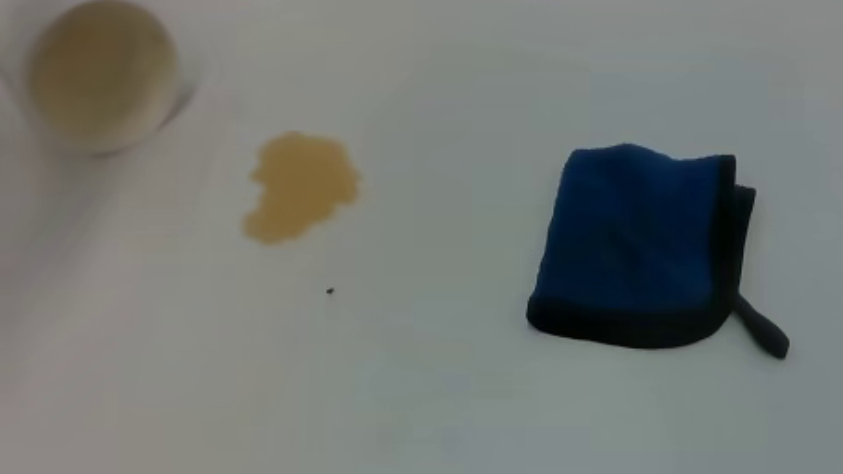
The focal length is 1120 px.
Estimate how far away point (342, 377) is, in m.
0.57
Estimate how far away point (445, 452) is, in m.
0.54
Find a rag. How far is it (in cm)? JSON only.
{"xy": [635, 248], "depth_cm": 58.5}
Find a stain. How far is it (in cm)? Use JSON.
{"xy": [301, 187], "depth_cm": 63.6}
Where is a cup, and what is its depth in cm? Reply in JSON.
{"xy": [100, 67], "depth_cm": 63.6}
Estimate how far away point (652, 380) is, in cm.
56.3
